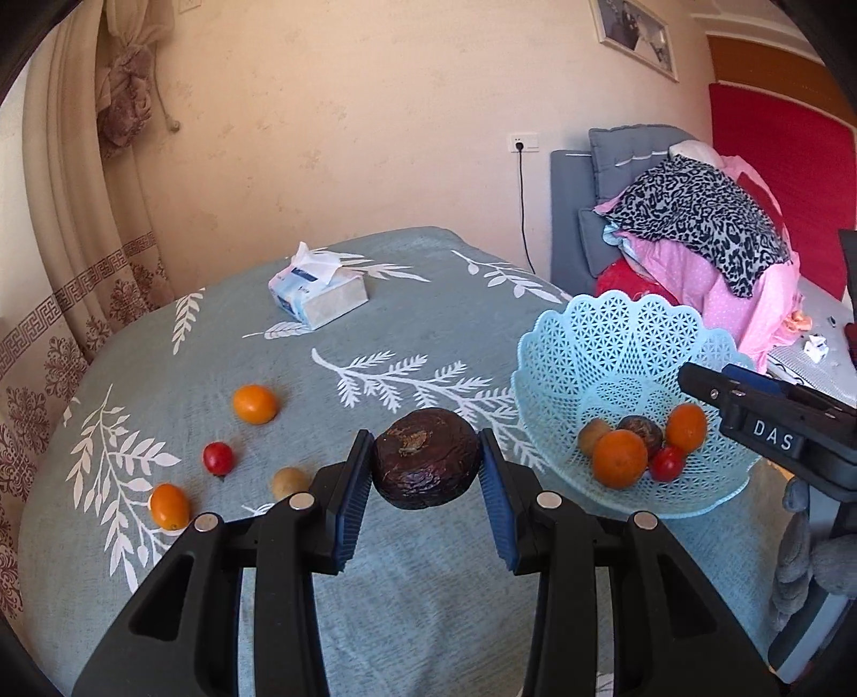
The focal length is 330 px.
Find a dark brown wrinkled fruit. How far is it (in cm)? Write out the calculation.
Pixel: (427, 463)
Endpoints: (373, 467), (479, 449)
Size in pixels = sqrt((479 - 373)^2 + (467 - 449)^2) = 108 px
Real size: about 3.6 cm
Distance = focal length * real size / size in pixels = 330 * 3.6 / 108 = 11.0 cm
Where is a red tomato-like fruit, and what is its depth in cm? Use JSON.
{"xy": [668, 463], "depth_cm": 17.3}
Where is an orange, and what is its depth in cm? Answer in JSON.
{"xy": [620, 455], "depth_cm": 17.5}
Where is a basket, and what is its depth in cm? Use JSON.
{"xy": [608, 359], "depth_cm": 27.6}
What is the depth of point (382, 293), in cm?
45.4
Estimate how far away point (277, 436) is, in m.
0.268
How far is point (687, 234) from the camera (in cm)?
88.0
